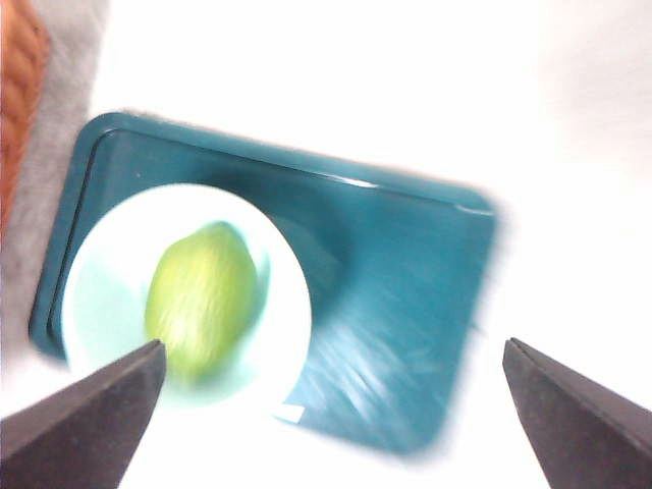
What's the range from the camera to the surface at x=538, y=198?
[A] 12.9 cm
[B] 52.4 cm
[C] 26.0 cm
C
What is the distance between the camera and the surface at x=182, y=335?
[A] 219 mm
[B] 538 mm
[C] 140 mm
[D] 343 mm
A
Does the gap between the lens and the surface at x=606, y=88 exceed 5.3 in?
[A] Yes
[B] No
A
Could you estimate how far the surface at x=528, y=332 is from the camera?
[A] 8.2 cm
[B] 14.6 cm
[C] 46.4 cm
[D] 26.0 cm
D
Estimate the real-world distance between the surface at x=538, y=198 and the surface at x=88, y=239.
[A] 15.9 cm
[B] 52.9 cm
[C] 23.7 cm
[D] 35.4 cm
C
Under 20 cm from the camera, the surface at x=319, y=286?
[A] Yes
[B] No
B
